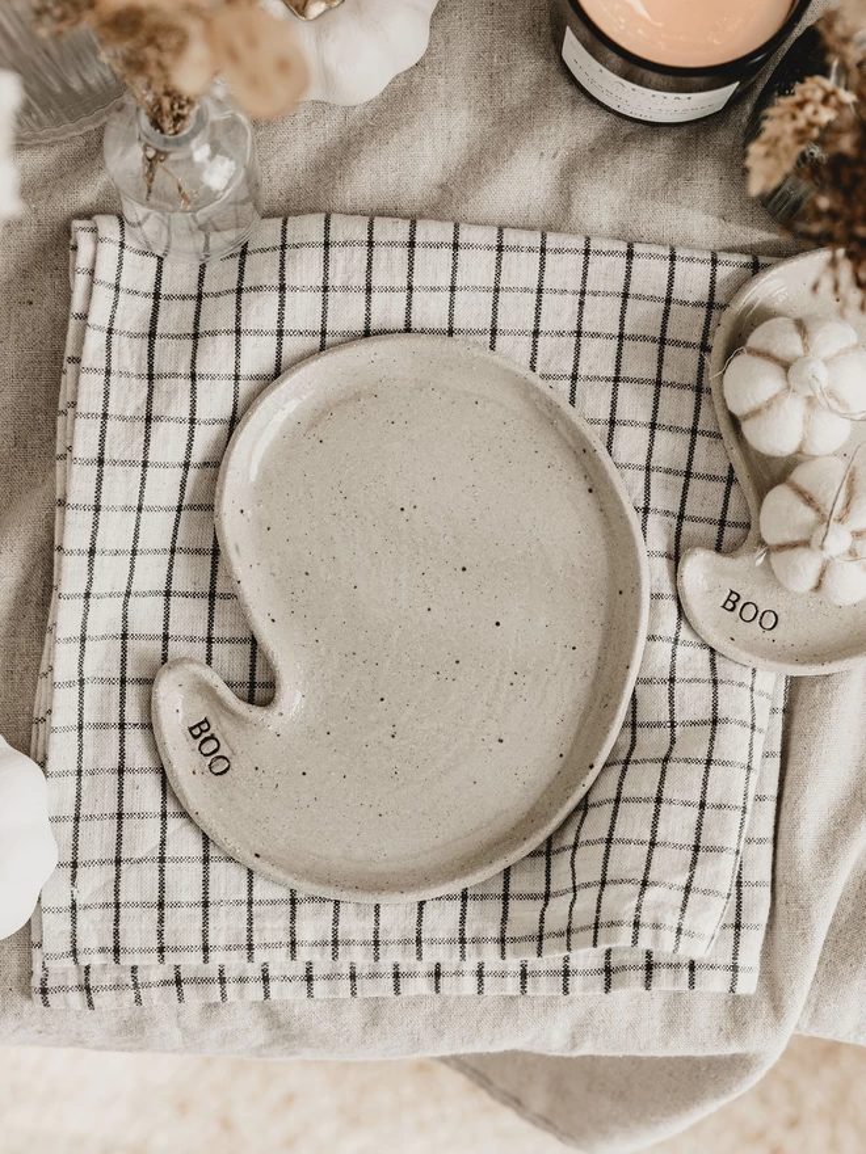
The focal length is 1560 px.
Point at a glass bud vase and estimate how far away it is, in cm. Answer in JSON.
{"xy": [185, 180], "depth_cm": 50.1}
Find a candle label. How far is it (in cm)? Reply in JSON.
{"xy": [638, 93], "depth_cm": 51.7}
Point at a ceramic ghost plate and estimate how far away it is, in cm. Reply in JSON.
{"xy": [410, 623], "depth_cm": 54.1}
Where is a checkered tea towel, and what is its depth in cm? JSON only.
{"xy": [179, 597], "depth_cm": 53.7}
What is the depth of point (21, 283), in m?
0.552
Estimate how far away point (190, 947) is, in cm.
53.1
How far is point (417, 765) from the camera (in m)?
0.539
